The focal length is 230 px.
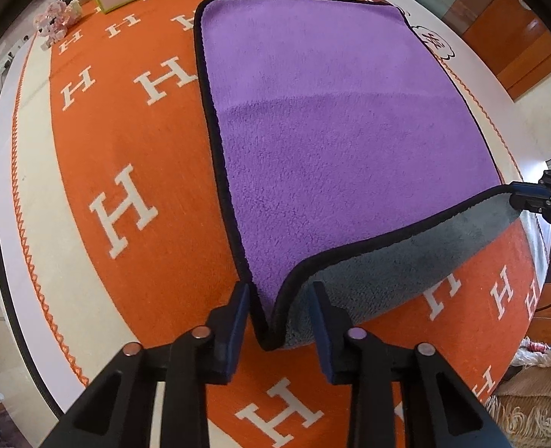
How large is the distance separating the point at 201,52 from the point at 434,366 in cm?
25.0

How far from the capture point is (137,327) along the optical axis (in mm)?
120

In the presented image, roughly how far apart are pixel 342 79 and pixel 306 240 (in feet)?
0.455

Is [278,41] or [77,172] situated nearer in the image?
[77,172]

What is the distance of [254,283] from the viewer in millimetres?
128

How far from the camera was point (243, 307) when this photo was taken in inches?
4.02

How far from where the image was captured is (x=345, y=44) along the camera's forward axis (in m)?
0.174

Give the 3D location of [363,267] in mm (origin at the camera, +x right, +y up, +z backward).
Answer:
(52, -26, -130)

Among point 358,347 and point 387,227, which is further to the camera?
point 387,227

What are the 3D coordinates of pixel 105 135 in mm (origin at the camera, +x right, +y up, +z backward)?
(-135, 71, -140)

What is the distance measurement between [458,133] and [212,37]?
258 millimetres

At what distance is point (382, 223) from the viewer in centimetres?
14.3

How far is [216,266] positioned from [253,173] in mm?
59

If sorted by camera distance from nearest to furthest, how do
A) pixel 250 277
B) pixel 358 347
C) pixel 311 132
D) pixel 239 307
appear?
pixel 358 347 → pixel 239 307 → pixel 250 277 → pixel 311 132

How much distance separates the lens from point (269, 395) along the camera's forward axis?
0.394 ft

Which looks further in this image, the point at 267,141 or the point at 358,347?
the point at 267,141

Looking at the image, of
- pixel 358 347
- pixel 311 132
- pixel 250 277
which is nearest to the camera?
pixel 358 347

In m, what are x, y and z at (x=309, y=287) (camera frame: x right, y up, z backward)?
(0.018, -0.033, -0.117)

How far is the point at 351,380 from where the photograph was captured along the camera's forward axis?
0.064 metres

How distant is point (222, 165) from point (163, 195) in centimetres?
4.3

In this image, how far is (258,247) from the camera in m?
0.132

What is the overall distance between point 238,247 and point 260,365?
0.245ft

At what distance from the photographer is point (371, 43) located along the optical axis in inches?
7.13
